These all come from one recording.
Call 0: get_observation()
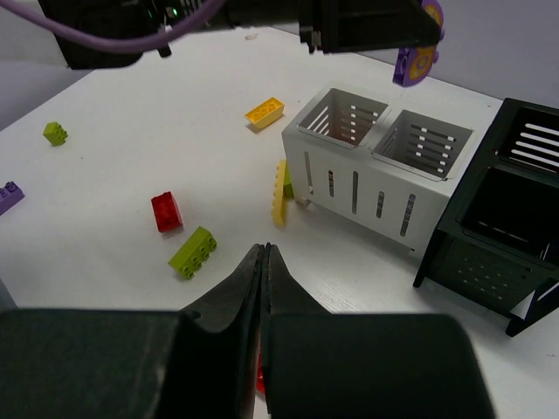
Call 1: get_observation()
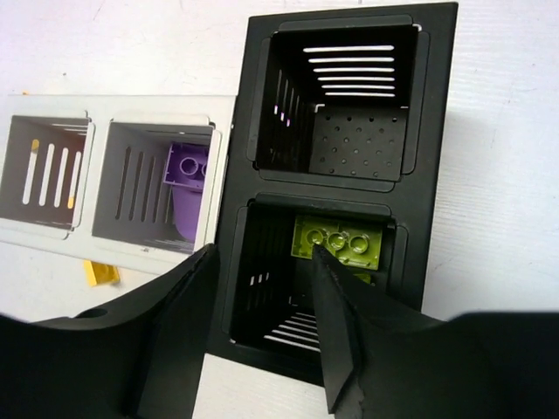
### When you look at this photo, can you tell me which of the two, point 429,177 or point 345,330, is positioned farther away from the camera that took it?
The farther one is point 429,177.

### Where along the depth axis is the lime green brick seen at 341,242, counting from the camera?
It's 251 mm away.

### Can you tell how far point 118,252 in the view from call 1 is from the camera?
Point 118,252 in the view from call 1 sits about 205 mm away.

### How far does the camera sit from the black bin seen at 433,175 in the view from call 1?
Somewhere near 154 mm.

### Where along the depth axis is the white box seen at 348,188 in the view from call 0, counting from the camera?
Estimated at 387 mm.

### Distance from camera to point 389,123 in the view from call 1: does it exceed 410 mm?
no

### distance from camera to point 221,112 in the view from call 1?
Depth: 191 mm.

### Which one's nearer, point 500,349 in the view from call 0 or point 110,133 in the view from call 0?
Point 500,349 in the view from call 0 is nearer the lens.

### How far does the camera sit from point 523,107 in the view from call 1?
Roughly 257 mm from the viewpoint.

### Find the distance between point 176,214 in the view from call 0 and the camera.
491 mm, roughly.

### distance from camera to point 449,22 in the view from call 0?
That's 511 mm.

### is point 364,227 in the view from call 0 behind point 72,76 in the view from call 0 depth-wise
no

